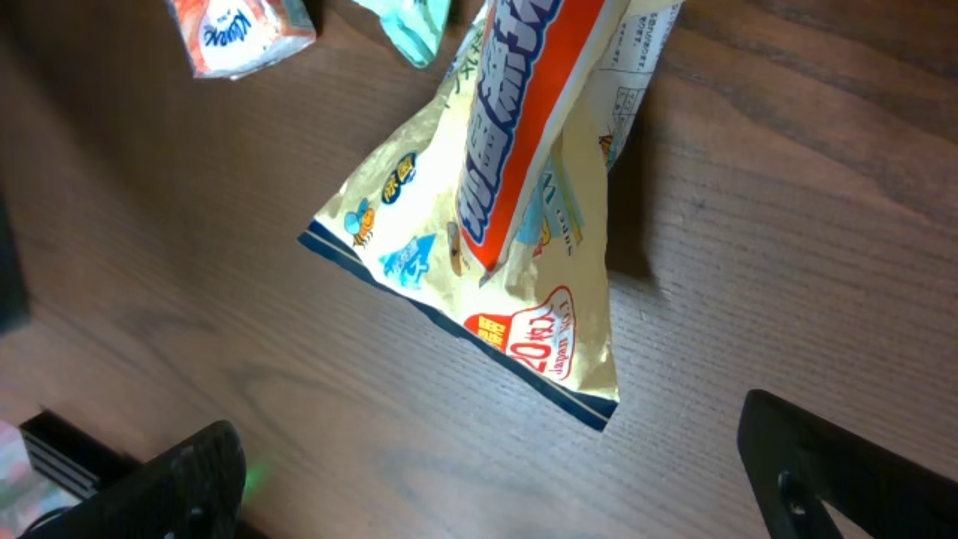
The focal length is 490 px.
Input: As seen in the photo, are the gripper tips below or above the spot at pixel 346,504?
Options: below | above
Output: above
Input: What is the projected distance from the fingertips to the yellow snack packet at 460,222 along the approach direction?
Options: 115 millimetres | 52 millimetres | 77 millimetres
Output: 52 millimetres
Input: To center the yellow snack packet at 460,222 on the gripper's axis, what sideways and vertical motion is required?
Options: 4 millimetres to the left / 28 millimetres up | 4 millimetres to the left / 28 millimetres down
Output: 4 millimetres to the left / 28 millimetres up
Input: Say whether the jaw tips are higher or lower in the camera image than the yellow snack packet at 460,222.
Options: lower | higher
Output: lower
